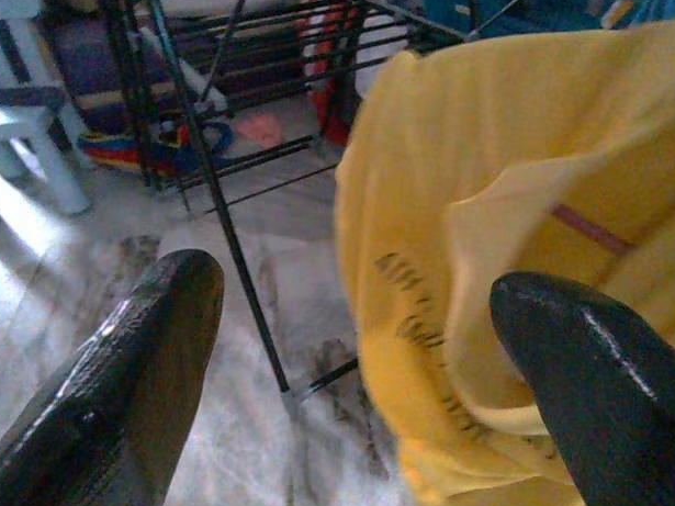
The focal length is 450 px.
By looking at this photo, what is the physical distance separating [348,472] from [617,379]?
743 millimetres

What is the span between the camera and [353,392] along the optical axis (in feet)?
2.696

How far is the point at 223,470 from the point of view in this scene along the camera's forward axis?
0.729 m

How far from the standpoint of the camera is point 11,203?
1.221m

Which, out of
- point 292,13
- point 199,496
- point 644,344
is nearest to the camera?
point 644,344

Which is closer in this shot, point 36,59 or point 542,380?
point 542,380

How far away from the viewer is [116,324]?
0.068 meters

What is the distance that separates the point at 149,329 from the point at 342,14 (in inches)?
44.60

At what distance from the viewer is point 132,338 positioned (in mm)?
65

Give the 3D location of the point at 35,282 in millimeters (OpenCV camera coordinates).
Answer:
(-695, 68, 1021)

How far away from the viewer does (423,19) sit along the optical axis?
0.849 metres

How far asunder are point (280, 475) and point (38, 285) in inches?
28.21

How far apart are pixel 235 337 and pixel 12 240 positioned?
2.234 ft

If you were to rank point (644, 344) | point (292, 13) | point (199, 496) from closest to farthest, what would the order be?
point (644, 344) < point (199, 496) < point (292, 13)

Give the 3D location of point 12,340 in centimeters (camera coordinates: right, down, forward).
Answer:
(-66.7, 18.0, 91.1)

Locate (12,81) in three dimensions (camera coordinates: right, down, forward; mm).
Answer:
(-829, -437, 1136)

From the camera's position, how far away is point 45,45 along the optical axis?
1.123 m

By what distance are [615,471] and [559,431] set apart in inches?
0.56

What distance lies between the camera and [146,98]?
88.3cm

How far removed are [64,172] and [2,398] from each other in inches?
21.72

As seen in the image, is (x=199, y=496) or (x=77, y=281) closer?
(x=199, y=496)

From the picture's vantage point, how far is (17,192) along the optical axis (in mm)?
1255
